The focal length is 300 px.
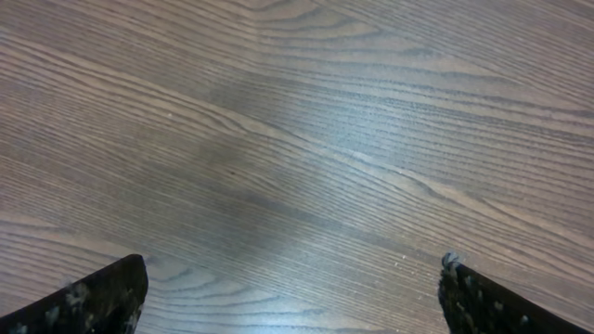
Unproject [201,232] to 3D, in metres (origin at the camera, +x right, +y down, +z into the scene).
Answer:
(-0.096, 0.065, 0.300)

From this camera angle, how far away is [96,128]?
0.946 ft

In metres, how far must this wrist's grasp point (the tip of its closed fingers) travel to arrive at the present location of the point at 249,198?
0.209

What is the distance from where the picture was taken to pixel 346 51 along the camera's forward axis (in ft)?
0.954

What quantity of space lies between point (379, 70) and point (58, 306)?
11.51 inches

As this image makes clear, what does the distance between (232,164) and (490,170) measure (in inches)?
10.26

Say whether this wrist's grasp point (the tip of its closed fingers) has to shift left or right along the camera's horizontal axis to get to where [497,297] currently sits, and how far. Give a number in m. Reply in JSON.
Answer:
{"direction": "right", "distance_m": 0.048}

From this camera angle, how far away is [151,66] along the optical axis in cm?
28.6

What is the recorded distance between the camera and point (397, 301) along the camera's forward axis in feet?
1.027

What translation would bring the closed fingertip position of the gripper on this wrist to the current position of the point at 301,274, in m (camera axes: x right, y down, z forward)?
(0.004, 0.075, 0.212)

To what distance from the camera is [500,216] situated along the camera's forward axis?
31.0 centimetres

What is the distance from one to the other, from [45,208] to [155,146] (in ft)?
0.413

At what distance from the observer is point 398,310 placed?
1.030ft

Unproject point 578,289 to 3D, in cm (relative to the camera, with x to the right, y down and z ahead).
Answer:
(29.9, 13.0, 31.9)

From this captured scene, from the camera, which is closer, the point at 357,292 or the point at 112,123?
the point at 112,123

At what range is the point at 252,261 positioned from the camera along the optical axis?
304mm

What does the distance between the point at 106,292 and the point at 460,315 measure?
9.5cm

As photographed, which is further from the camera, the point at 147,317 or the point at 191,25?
the point at 147,317

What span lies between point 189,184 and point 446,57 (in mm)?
281

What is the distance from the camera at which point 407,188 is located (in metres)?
0.304

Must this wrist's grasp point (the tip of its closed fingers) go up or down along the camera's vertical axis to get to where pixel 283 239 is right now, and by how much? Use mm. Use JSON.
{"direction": "down", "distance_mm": 39}

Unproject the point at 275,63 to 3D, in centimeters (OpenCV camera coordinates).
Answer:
(-2.2, -10.0, 28.9)

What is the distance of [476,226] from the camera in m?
0.309

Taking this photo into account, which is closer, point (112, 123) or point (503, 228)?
point (112, 123)
